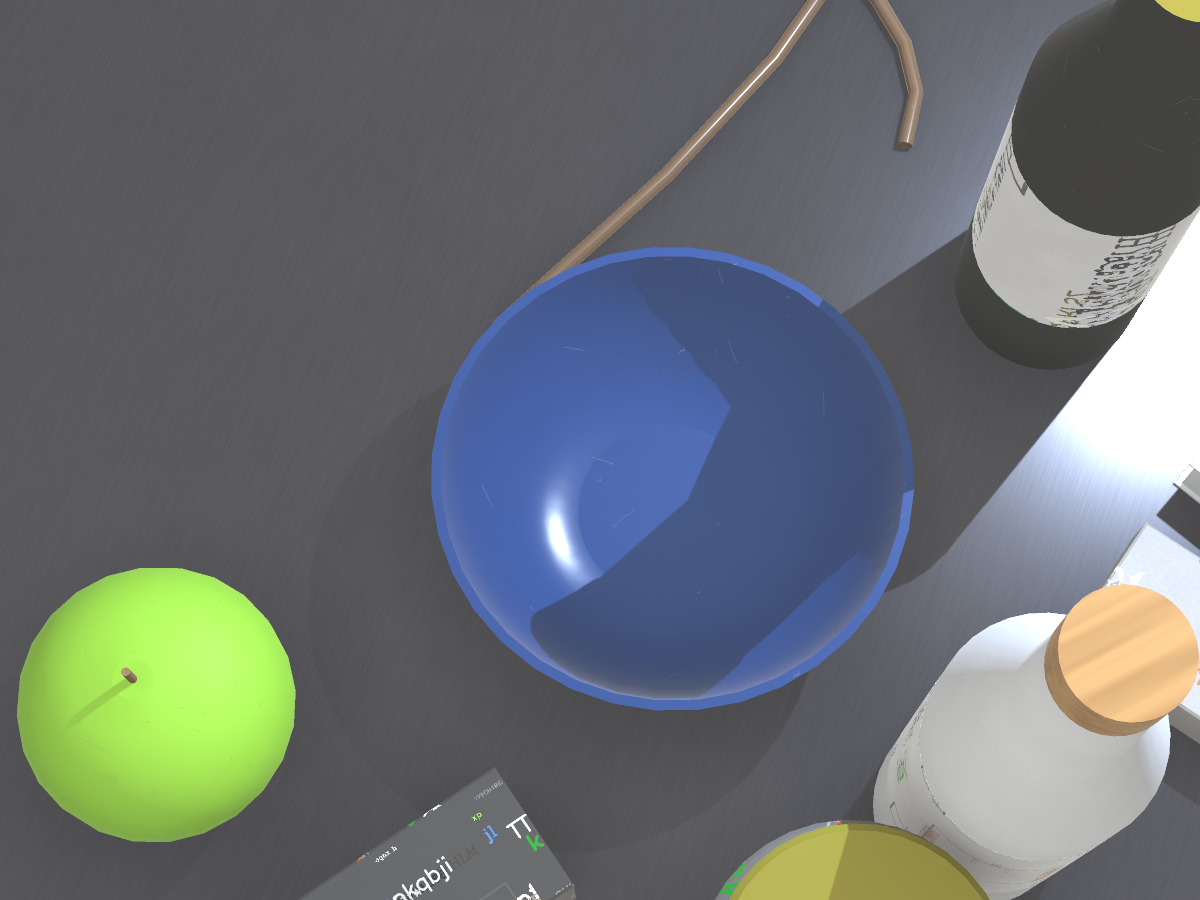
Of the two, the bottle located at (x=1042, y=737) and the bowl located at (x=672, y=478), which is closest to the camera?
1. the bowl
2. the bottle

2. the bottle

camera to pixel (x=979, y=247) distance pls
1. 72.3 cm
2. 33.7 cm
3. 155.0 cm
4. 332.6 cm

1. 72.3 cm

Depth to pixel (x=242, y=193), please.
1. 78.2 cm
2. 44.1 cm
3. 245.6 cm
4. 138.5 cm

1. 78.2 cm

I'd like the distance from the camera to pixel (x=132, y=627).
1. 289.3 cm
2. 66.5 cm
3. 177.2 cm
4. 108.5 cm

2. 66.5 cm

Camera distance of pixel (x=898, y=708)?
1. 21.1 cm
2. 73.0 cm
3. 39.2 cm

2. 73.0 cm

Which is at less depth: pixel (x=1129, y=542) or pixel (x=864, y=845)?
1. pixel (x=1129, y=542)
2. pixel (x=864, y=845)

2. pixel (x=864, y=845)

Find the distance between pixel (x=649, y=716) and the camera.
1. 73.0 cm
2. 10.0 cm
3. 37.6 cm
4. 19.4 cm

1. 73.0 cm

